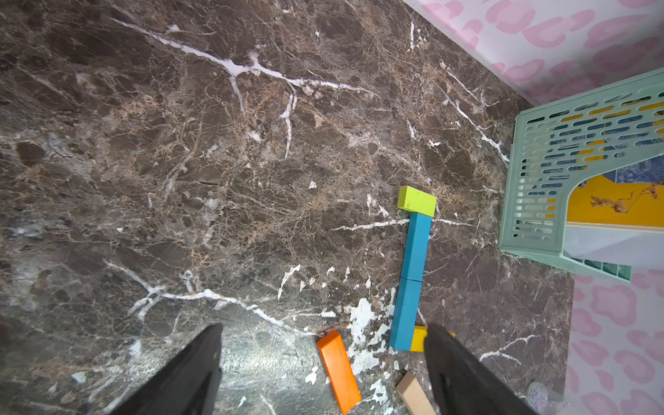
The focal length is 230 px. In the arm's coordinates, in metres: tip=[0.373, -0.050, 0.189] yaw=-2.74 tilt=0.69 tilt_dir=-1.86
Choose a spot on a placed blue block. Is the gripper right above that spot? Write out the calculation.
Placed blue block: at (402, 329)
Where the gripper would land: (249, 264)
Offset right in the image ≈ 0.200 m
Offset up in the image ≈ -0.099 m
Image right, in the arm's axes = (cos(yaw), sin(yaw)) = (cos(-2.74), sin(-2.74)) = (-0.920, -0.391)
Image up, in the arm's axes = (-sin(yaw), cos(yaw)) = (0.391, -0.920)
Move = offset right × image right + offset up × image up = 0.200 × (-0.920, -0.391) + (-0.099) × (0.391, -0.920) = (-0.223, 0.013) m
Target = tip + move = (0.373, -0.050) + (-0.223, 0.013) = (0.150, -0.037) m
Length of the move = √((-0.223)² + 0.013²) = 0.223 m
Lined up (within 0.02 m)? 0.223 ≥ 0.02, so no
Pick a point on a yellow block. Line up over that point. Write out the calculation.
Yellow block: at (416, 201)
Where the gripper would land: (249, 264)
Offset right in the image ≈ 0.225 m
Offset up in the image ≈ 0.067 m
Image right, in the arm's axes = (cos(yaw), sin(yaw)) = (cos(-2.74), sin(-2.74)) = (-0.920, -0.391)
Image up, in the arm's axes = (-sin(yaw), cos(yaw)) = (0.391, -0.920)
Move = offset right × image right + offset up × image up = 0.225 × (-0.920, -0.391) + 0.067 × (0.391, -0.920) = (-0.181, -0.150) m
Target = tip + move = (0.373, -0.050) + (-0.181, -0.150) = (0.192, -0.200) m
Length of the move = √((-0.181)² + (-0.150)²) = 0.235 m
Lined up before the move (within 0.02 m)? 0.235 ≥ 0.02, so no
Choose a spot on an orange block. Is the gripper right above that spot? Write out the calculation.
Orange block: at (330, 344)
Where the gripper would land: (249, 264)
Offset right in the image ≈ 0.092 m
Offset up in the image ≈ -0.097 m
Image right, in the arm's axes = (cos(yaw), sin(yaw)) = (cos(-2.74), sin(-2.74)) = (-0.920, -0.391)
Image up, in the arm's axes = (-sin(yaw), cos(yaw)) = (0.391, -0.920)
Move = offset right × image right + offset up × image up = 0.092 × (-0.920, -0.391) + (-0.097) × (0.391, -0.920) = (-0.123, 0.053) m
Target = tip + move = (0.373, -0.050) + (-0.123, 0.053) = (0.250, 0.003) m
Length of the move = √((-0.123)² + 0.053²) = 0.134 m
Lined up (within 0.02 m)? 0.134 ≥ 0.02, so no
